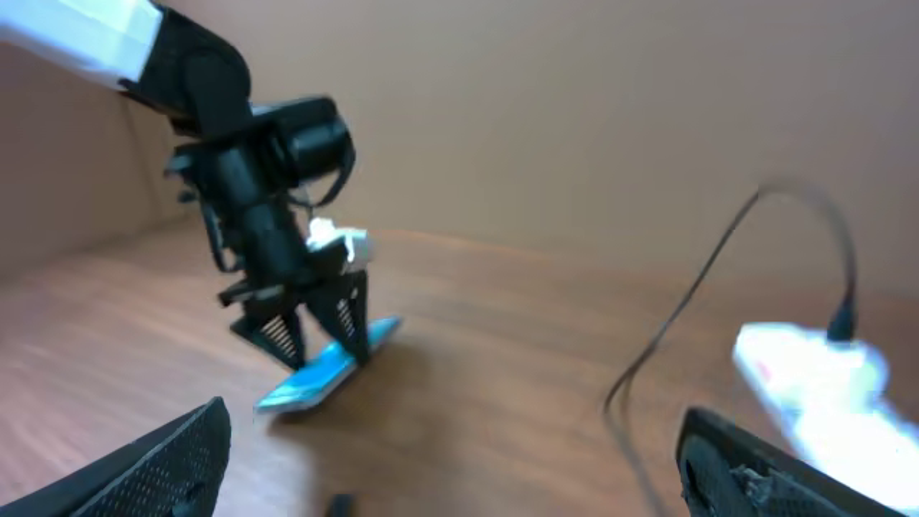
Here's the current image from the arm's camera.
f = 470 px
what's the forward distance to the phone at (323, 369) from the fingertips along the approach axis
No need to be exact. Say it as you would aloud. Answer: twenty-four centimetres
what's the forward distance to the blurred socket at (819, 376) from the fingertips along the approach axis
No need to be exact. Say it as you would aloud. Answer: seventeen centimetres
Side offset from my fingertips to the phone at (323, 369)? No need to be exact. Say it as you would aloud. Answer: left: eleven centimetres
